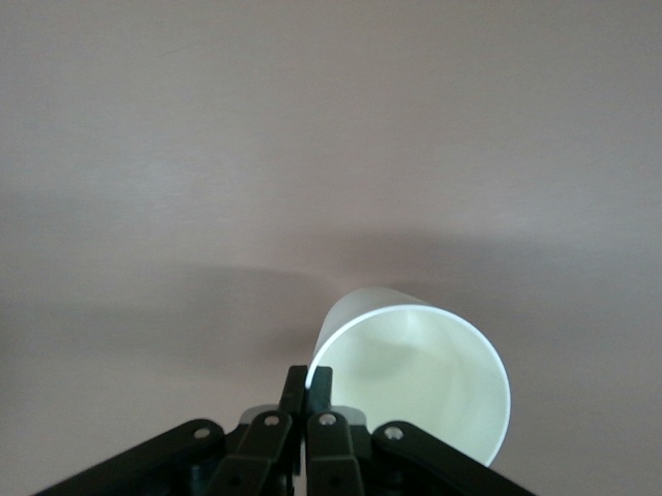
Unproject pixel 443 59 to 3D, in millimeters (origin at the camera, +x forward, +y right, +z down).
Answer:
(270, 74, -131)

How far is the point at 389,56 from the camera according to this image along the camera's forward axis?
26.7 cm

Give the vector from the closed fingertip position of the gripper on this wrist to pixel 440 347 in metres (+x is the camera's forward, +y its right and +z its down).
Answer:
(0.044, 0.065, -0.013)

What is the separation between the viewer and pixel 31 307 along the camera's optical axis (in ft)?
0.864

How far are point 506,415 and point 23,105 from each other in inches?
12.61

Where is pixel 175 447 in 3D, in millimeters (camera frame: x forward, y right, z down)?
(103, -41, 51)

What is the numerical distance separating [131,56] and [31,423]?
0.833 ft

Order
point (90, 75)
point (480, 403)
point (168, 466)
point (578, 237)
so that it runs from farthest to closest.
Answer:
point (578, 237), point (90, 75), point (480, 403), point (168, 466)

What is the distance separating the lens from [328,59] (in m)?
0.264

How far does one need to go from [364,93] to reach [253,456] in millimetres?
236

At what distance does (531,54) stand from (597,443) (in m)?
0.294

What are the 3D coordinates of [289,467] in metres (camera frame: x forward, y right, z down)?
(0.117, -0.013, 0.063)

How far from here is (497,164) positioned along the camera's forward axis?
0.280 m

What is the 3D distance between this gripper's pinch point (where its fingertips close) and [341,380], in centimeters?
6.2

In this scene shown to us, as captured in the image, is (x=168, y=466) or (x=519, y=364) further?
(x=519, y=364)

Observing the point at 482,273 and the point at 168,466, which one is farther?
the point at 482,273

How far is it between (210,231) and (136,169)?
0.204ft

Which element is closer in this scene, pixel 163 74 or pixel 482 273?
pixel 163 74

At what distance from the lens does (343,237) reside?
0.905ft

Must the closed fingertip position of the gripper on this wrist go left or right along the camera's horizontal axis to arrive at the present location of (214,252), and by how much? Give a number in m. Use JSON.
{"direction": "left", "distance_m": 0.070}

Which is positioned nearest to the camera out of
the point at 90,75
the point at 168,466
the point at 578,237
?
the point at 168,466

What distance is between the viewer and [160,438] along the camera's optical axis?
0.352ft

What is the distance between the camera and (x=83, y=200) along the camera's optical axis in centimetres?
26.0

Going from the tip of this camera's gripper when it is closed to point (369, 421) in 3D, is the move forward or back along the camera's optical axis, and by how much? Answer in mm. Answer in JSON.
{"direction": "forward", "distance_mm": 44}

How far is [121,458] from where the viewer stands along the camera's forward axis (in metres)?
0.099

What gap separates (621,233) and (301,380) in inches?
10.71

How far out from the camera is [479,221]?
0.282 metres
